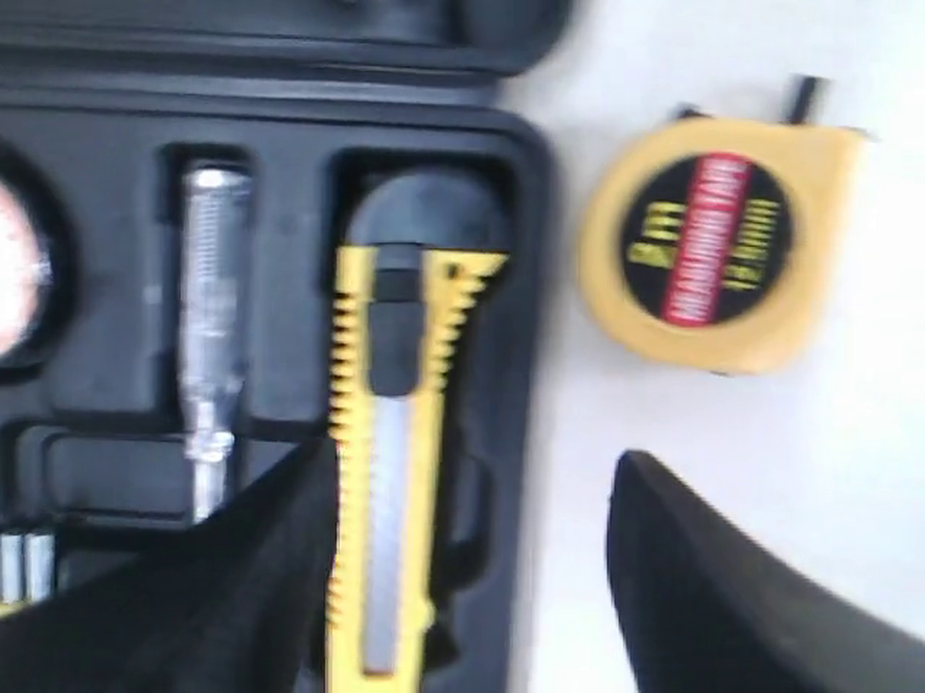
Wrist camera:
Which side should I shove the tape measure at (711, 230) from, right or left, so it slides out of the frame across the closer side edge? -> left
If the left half of the photo were blacked out, could you still see the tape measure? -> yes
